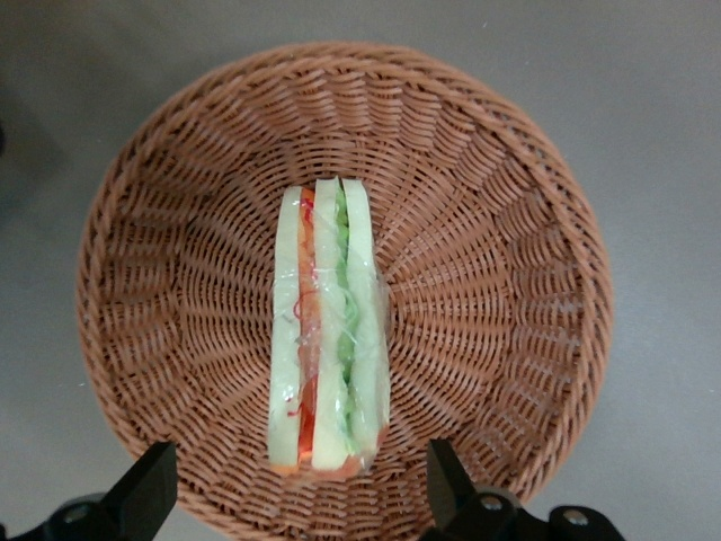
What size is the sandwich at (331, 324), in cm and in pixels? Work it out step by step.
Actual size ≈ 15.1 cm
Edge pixels: (326, 477), (337, 178)
Apparent size = sqrt((337 - 326)^2 + (477 - 178)^2) = 299 px
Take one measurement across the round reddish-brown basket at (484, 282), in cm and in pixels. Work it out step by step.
Actual size ≈ 28.8 cm
Edge pixels: (77, 291), (611, 291)
Apparent size = 611 - 77 = 534 px
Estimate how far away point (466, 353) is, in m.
0.27
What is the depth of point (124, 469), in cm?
32.5
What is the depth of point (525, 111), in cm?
26.2
